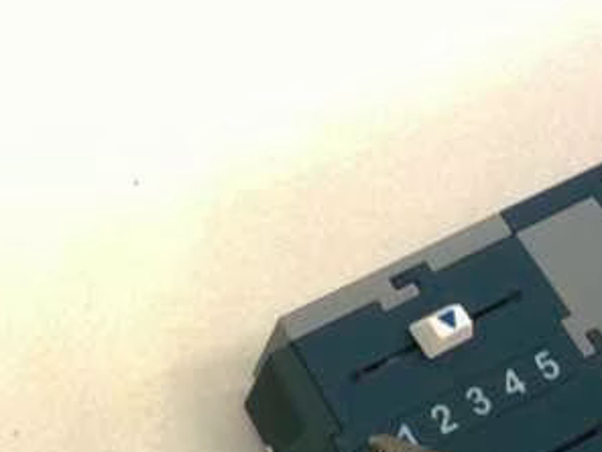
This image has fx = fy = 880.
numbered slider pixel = (448, 326)
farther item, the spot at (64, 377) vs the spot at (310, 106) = The spot at (310, 106)
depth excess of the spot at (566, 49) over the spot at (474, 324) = 18 centimetres
